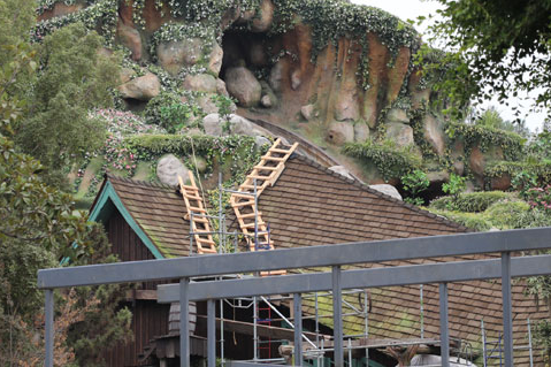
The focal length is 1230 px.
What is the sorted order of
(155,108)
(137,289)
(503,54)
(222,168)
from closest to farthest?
(503,54) → (137,289) → (222,168) → (155,108)

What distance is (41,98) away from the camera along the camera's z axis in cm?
3294

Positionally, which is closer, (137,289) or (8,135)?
(8,135)

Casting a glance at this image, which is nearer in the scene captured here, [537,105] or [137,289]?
[537,105]

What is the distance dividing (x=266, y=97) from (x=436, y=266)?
4808 centimetres

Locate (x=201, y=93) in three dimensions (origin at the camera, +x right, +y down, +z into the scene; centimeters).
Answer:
(-345, -421, 5782)

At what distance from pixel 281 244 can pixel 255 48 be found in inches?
1346

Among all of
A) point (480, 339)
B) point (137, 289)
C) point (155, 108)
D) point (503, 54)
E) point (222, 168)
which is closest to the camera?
point (503, 54)

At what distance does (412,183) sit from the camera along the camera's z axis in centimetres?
5944

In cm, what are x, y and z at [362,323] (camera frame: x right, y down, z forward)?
(201, 323, 2833)

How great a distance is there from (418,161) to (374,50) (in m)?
7.20

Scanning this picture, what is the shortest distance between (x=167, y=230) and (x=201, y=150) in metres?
13.8

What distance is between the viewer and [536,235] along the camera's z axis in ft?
44.5

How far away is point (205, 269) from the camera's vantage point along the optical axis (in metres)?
15.6

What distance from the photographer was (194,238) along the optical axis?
104 feet

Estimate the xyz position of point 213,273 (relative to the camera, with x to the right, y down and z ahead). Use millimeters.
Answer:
(-786, 1137, 15664)

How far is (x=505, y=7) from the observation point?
13.0 m

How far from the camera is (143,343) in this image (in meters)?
31.1

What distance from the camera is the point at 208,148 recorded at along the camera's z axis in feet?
147

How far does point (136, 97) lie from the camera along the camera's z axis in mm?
57812

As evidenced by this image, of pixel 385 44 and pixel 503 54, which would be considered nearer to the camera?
pixel 503 54

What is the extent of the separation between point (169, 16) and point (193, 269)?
46.3 m

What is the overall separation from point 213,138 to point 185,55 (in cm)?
1550
